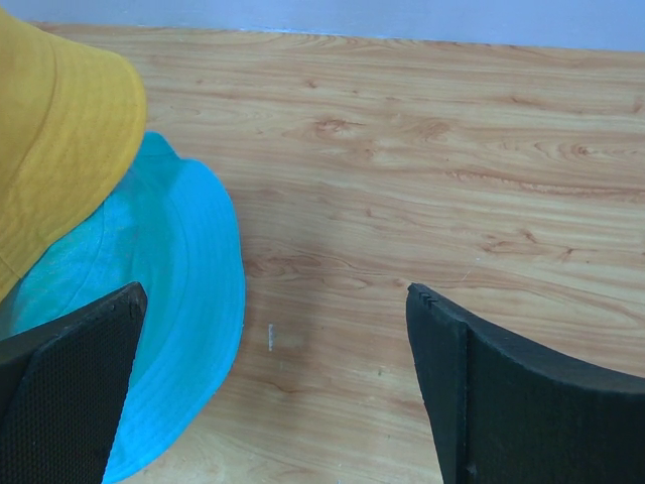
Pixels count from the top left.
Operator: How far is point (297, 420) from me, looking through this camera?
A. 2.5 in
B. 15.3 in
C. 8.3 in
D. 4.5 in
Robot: B. 15.3 in
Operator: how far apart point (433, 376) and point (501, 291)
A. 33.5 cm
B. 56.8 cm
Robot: A. 33.5 cm
